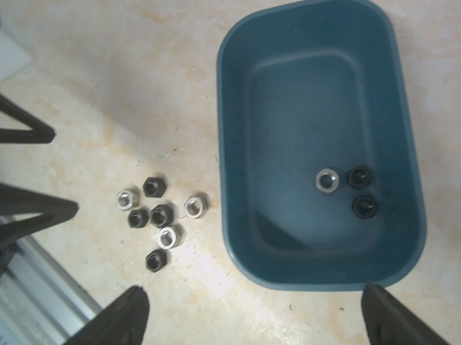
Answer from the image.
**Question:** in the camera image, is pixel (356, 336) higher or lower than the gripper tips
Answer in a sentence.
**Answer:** Pixel (356, 336) is lower in the camera image.

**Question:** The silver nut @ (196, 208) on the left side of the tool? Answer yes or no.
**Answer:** yes

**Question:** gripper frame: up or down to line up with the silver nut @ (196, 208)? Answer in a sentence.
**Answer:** In the gripper's own frame, the vertical direction toward the silver nut @ (196, 208) is down.

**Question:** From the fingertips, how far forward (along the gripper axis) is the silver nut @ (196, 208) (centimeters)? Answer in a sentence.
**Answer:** The forward distance from the fingertips along the approach axis to the silver nut @ (196, 208) is 16.0 cm.

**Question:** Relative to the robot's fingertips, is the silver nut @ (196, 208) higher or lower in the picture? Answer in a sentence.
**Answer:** In the picture, the silver nut @ (196, 208) appears higher than the robot's fingertips.

